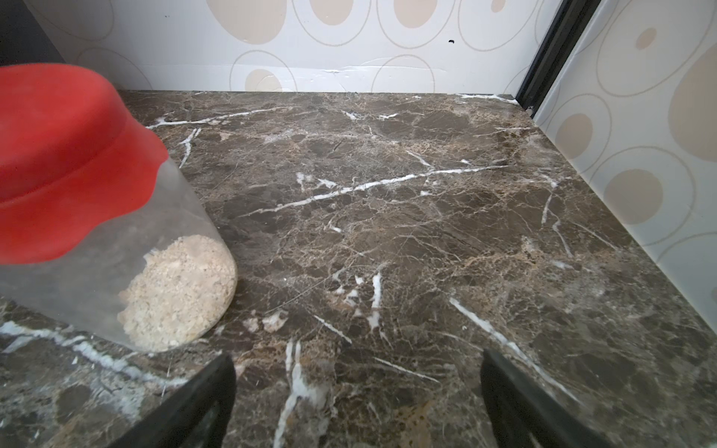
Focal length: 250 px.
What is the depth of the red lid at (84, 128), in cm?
8.0
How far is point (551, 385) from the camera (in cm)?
15.1
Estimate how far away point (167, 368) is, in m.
0.151
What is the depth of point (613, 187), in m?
0.301
